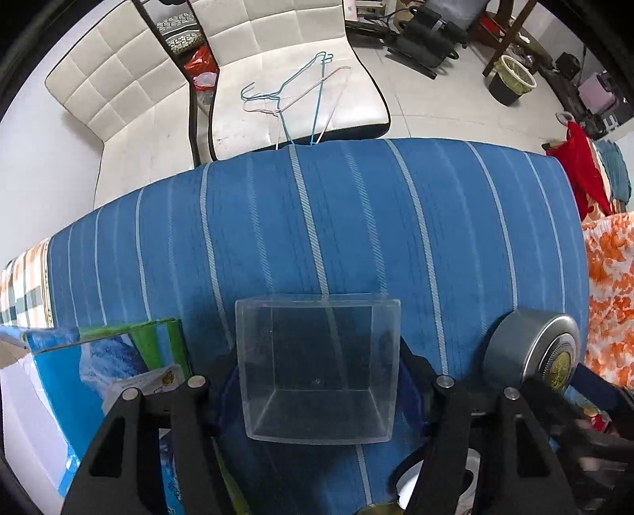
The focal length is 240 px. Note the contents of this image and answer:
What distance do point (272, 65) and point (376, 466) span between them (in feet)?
2.66

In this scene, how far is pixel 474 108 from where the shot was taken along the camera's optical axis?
0.87 metres

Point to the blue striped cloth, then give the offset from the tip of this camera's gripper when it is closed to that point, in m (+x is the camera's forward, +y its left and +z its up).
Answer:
(317,222), offset (0.018, 0.001, 0.064)

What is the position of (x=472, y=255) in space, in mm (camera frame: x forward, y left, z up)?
(142, -105, 10)

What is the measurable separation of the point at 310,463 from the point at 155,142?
0.78 m

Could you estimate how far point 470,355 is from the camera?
0.14 metres

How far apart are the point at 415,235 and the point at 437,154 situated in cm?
6.6

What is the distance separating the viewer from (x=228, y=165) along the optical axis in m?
0.15

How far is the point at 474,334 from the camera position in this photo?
0.14 meters

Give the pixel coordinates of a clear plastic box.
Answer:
(317, 369)

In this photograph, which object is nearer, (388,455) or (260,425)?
(260,425)

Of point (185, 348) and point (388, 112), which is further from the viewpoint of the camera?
point (388, 112)

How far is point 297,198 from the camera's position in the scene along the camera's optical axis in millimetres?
150

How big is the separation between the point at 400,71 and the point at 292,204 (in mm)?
1324

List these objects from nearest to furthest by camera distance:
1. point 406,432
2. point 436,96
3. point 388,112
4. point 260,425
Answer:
point 260,425 → point 406,432 → point 388,112 → point 436,96

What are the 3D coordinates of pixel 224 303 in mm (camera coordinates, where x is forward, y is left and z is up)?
(149, 62, -22)

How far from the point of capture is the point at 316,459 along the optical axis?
0.14 metres

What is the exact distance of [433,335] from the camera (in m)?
0.14

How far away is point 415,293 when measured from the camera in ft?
0.47
